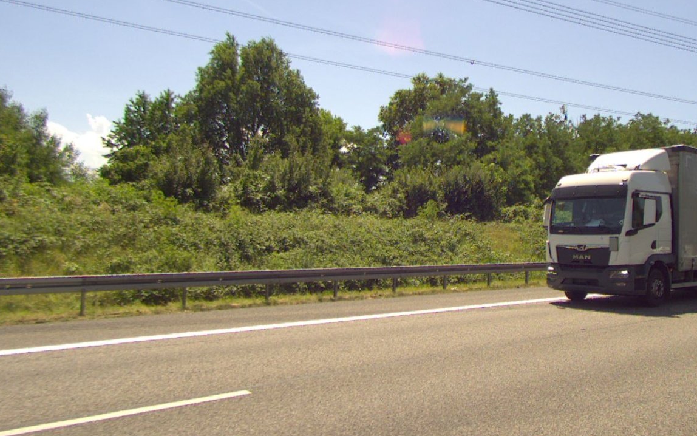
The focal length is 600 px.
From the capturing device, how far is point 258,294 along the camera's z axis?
1601cm

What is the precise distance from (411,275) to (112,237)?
349 inches

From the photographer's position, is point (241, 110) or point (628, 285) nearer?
point (628, 285)

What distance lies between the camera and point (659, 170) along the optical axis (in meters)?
13.5

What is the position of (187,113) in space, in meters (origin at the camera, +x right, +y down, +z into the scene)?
(-11.95, -7.51, 46.95)

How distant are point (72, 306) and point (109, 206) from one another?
15.9 feet

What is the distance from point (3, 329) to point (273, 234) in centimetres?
964

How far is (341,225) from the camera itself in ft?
70.4

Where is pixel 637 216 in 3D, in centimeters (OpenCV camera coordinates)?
(638, -3, 1278)

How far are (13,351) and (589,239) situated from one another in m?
11.3

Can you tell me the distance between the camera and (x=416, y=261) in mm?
20908

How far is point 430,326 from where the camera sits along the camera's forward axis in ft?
32.7

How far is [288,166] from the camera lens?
26404mm

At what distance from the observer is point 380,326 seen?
1005cm

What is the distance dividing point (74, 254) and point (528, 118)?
56761 mm

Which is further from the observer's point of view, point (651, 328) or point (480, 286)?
point (480, 286)

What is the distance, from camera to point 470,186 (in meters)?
32.4

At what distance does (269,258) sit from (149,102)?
33.4 meters

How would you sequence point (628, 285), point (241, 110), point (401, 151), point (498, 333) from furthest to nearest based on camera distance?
point (401, 151) > point (241, 110) > point (628, 285) > point (498, 333)

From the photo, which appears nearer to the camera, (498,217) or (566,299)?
(566,299)

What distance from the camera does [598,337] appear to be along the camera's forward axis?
8672 millimetres

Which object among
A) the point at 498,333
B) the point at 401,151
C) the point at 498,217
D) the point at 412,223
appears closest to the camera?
the point at 498,333

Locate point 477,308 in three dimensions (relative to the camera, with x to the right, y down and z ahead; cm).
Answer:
(273, 184, 1249)
